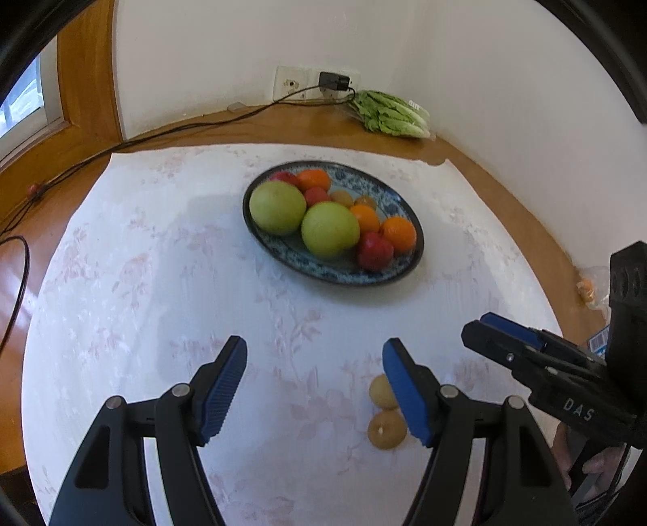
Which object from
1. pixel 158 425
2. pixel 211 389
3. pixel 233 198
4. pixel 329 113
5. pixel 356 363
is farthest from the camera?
pixel 329 113

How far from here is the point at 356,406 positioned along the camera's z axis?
14.7cm

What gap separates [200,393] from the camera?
0.235 feet

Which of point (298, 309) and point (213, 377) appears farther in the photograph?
point (298, 309)

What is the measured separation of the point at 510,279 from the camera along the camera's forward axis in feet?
0.83

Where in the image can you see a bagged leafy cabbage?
[387, 115]

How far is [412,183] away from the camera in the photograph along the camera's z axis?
0.33 meters

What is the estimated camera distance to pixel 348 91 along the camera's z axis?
1.533ft

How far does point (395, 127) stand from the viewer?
446mm

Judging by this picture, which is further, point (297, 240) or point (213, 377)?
point (297, 240)

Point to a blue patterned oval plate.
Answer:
(380, 184)

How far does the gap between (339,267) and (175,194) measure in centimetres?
18.9

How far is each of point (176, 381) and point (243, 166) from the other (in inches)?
9.90

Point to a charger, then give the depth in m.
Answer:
(333,81), 0.429 m

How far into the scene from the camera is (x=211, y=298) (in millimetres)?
170

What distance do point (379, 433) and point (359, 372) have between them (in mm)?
47

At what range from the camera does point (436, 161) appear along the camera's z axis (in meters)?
0.43

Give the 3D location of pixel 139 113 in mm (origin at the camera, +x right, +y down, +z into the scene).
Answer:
(-312, -298, 286)

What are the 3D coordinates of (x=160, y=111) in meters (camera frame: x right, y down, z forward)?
(-0.285, -0.311, 0.316)

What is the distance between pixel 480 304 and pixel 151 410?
27.9cm

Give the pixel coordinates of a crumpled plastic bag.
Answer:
(595, 287)
